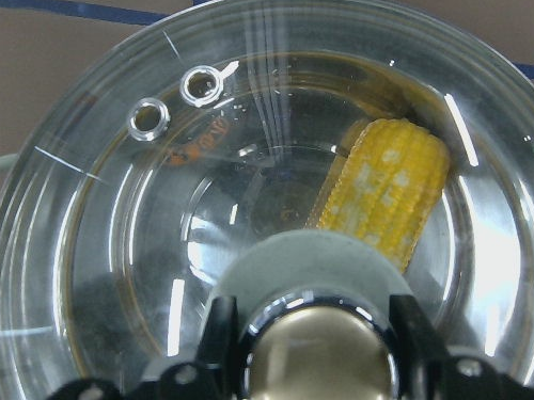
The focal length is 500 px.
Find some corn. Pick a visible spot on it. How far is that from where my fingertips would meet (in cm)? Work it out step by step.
Where the fingertips would meet: at (312, 322), depth ≈ 16.0 cm
Corn: at (388, 187), depth ≈ 24.0 cm
Ahead = object depth - fingertip depth = 24.0 - 16.0 = 8.0 cm
Right of the fingertips ≈ 4.3 cm
Down from the fingertips ≈ -3.7 cm
Total distance = sqrt(ahead^2 + right^2 + down^2) = sqrt(8.0^2 + 4.3^2 + (-3.7)^2) = 9.8 cm
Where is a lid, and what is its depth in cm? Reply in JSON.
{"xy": [189, 149], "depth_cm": 25.9}
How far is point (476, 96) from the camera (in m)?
0.207
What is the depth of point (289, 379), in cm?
12.6
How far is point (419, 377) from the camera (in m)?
0.121
